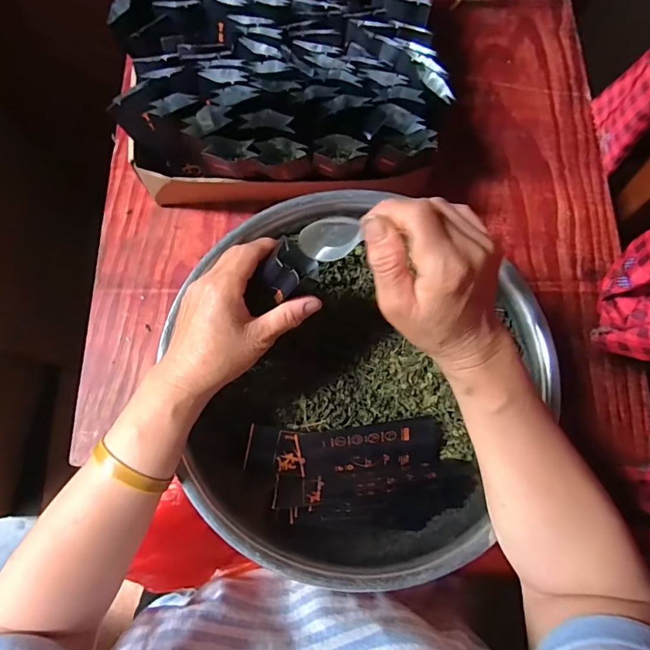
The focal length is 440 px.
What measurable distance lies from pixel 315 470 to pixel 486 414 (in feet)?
0.64

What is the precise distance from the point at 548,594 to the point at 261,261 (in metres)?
0.32

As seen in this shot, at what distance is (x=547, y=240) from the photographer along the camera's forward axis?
523 mm

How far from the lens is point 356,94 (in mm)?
425

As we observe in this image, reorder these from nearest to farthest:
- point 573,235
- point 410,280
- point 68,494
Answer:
point 410,280 → point 68,494 → point 573,235

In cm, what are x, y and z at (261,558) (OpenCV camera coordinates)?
(-4.9, 17.9, 34.1)

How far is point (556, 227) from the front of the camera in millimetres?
526

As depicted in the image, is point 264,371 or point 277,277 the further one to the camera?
point 264,371

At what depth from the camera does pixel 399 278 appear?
272mm

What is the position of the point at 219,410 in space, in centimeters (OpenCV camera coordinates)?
(-10.1, 8.2, 42.6)

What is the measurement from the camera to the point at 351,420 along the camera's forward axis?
42.6cm

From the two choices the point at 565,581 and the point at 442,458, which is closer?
the point at 565,581

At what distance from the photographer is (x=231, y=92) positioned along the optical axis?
16.85 inches

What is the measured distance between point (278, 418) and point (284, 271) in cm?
15.1

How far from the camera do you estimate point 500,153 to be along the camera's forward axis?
1.798 feet

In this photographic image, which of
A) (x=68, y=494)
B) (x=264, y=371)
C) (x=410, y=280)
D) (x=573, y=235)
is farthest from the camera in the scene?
(x=573, y=235)

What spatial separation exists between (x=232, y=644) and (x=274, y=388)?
0.20 metres

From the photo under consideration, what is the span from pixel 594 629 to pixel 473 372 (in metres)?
0.17

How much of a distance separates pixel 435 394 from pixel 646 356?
179 millimetres

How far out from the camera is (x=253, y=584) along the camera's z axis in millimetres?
395

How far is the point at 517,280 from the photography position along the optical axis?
408 millimetres

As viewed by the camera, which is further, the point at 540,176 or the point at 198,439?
the point at 540,176

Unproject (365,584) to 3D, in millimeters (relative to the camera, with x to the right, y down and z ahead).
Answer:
(31, 197, 337)
